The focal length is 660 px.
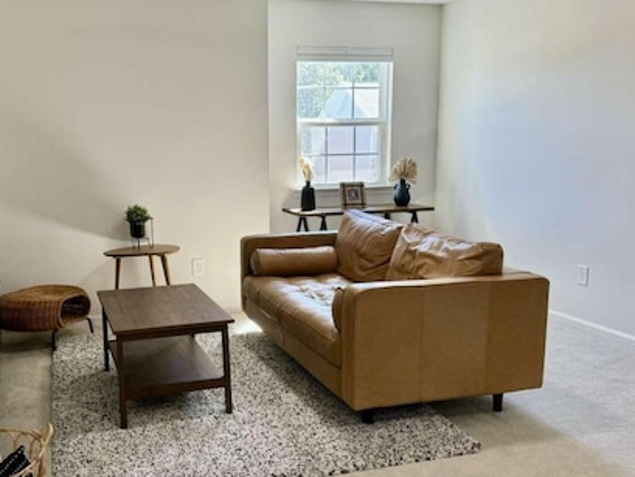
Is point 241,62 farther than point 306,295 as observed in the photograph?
Yes

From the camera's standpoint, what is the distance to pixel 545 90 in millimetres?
4808

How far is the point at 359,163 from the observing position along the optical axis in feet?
19.6

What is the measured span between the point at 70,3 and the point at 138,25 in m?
0.46

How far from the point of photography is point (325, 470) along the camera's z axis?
8.16 ft

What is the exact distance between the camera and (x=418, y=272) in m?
3.36

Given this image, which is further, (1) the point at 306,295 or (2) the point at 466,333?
(1) the point at 306,295

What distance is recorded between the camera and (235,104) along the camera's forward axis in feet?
15.7

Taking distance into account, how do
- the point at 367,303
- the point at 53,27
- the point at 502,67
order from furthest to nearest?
the point at 502,67
the point at 53,27
the point at 367,303

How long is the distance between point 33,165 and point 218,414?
2397mm

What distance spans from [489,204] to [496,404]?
2664 mm

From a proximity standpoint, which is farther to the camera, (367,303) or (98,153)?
(98,153)

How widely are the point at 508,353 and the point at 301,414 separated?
0.96 metres

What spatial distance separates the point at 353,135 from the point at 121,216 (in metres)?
2.29

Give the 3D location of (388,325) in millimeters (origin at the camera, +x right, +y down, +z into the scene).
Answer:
(293, 362, 2753)

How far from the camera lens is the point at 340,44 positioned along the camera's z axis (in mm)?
5697

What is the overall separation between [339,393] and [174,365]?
82 cm

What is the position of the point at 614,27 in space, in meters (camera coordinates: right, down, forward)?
(1.80, -1.29, 4.21)

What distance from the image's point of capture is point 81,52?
4.36m

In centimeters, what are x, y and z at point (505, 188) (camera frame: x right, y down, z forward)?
(146, -39, 530)

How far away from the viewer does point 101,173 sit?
4.50 metres

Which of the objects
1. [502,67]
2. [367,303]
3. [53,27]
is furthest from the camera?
[502,67]

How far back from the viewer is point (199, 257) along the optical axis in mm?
4820
